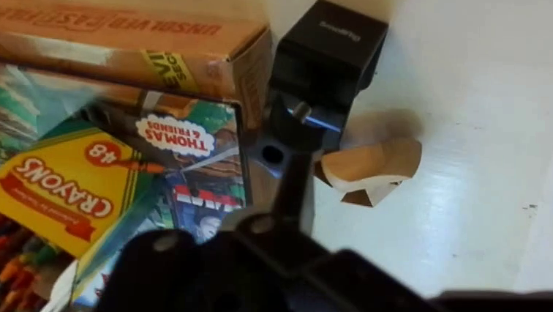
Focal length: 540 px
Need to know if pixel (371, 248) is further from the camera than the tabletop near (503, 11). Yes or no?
Yes
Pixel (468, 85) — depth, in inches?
Approximately 12.7 inches
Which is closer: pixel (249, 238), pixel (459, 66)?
Pixel (249, 238)
